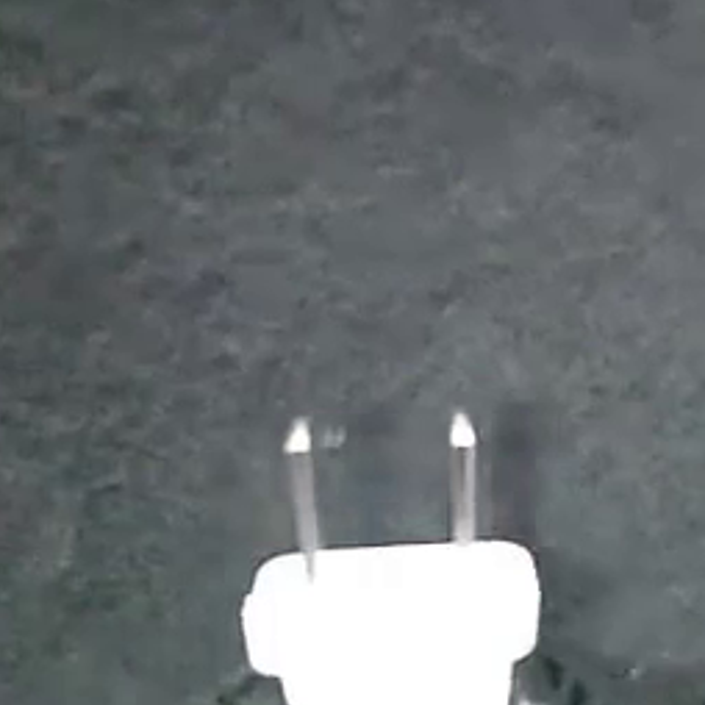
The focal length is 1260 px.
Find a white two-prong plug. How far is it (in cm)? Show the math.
Position in the image: (395, 642)
Edge pixels: (245, 631), (508, 701)
Span in the image = √((508 - 245)² + (701 - 631)²) = 272 px
Actual span ≈ 2.4 cm
Distance from the camera = focal length · actual span / span in the image = 1260 · 2.4 / 272 = 11.1 cm
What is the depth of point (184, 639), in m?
0.114
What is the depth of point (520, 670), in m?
0.112
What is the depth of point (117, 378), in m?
0.106
